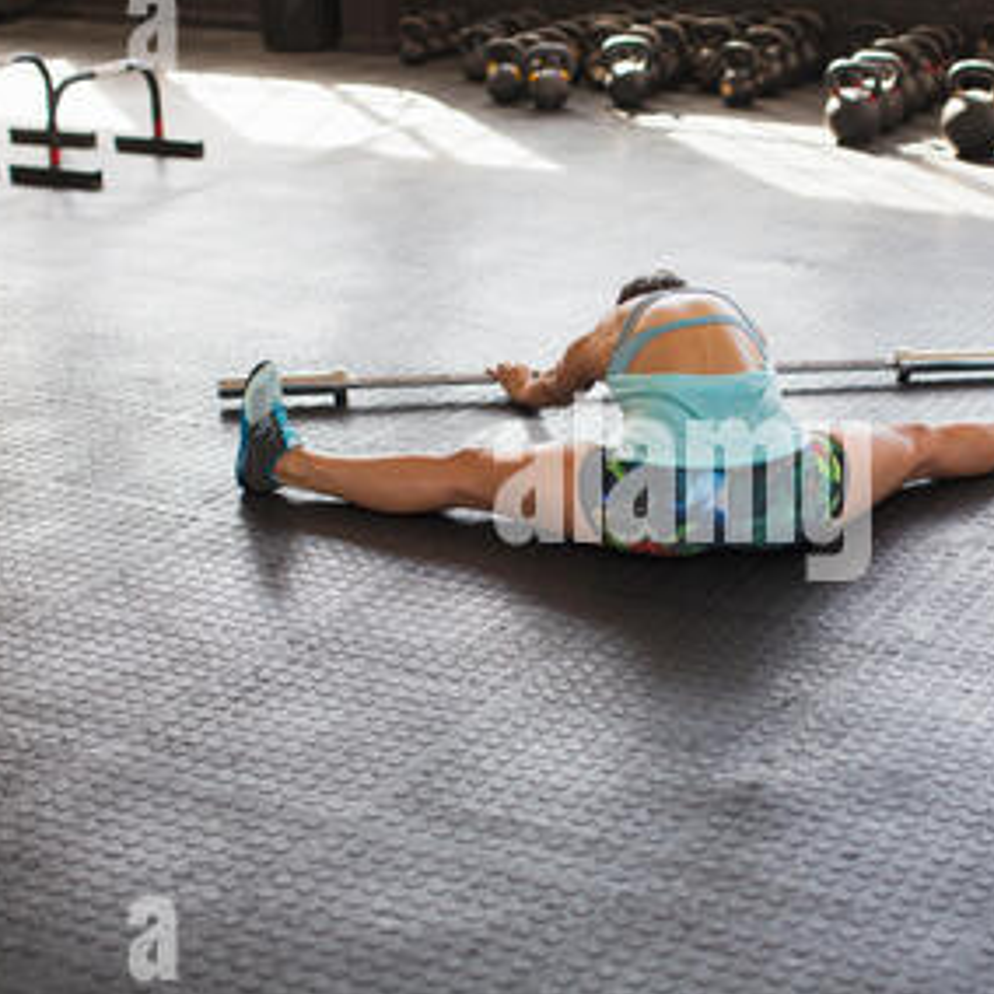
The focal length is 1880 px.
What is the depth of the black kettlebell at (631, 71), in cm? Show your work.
Endpoints: (628, 32), (628, 110)
True span ≈ 26.9 cm
Apparent span = 110 - 32 = 78 px
Depth = focal length * true span / apparent span = 1880 * 26.9 / 78 = 648.4 cm
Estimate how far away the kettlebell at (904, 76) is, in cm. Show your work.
Endpoints: (894, 37), (920, 110)
True span ≈ 26.4 cm
Apparent span = sqrt((920 - 894)^2 + (110 - 37)^2) = 77 px
Depth = focal length * true span / apparent span = 1880 * 26.4 / 77 = 644.6 cm
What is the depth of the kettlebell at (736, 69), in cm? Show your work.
Endpoints: (739, 38), (737, 107)
True span ≈ 24.1 cm
Apparent span = sqrt((739 - 737)^2 + (107 - 38)^2) = 69 px
Depth = focal length * true span / apparent span = 1880 * 24.1 / 69 = 656.6 cm
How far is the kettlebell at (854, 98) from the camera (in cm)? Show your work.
Endpoints: (851, 57), (851, 148)
True span ≈ 28.4 cm
Apparent span = 148 - 57 = 91 px
Depth = focal length * true span / apparent span = 1880 * 28.4 / 91 = 586.7 cm
